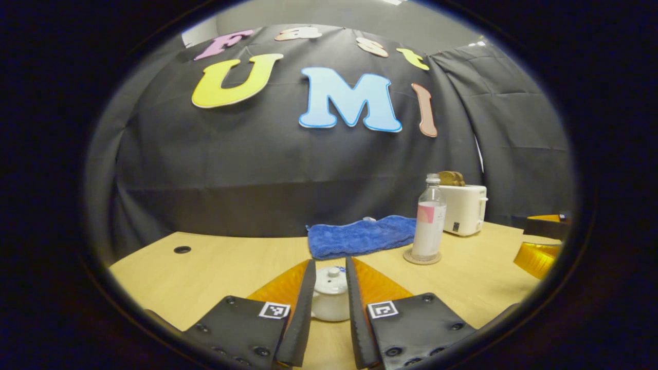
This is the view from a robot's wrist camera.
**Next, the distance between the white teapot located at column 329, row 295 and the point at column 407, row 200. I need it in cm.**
roughly 53.8 centimeters

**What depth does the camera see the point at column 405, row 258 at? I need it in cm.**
roughly 30.6 centimeters

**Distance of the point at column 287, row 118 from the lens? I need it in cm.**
roughly 45.3 centimeters

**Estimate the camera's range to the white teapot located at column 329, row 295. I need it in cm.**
roughly 13.8 centimeters

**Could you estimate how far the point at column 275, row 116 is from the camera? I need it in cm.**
roughly 44.3 centimeters

